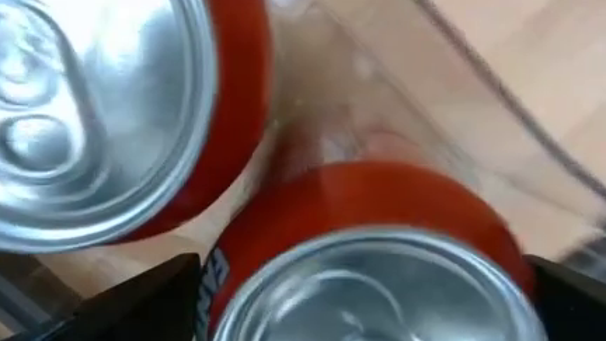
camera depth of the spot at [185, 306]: 3.7 in
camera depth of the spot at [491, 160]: 7.4 in
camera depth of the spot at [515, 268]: 3.2 in
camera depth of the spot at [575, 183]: 7.5 in
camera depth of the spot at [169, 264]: 3.8 in
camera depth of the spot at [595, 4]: 6.9 in
